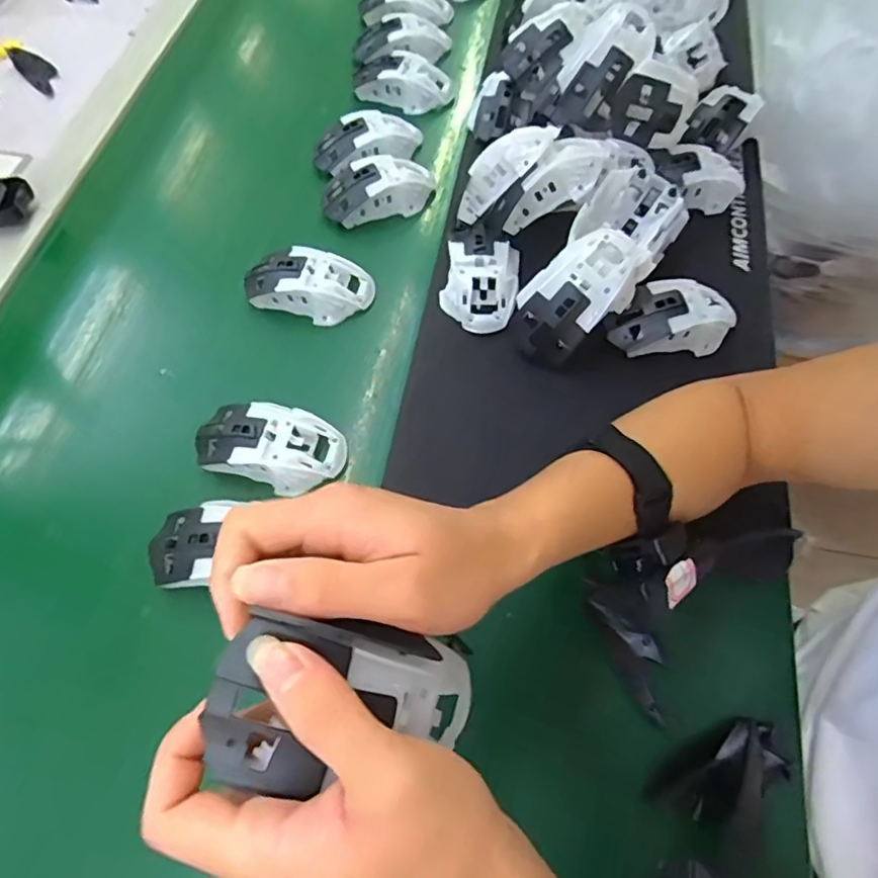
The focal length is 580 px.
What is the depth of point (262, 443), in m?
0.422
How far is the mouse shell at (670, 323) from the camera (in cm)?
48.7
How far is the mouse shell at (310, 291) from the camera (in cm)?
50.9
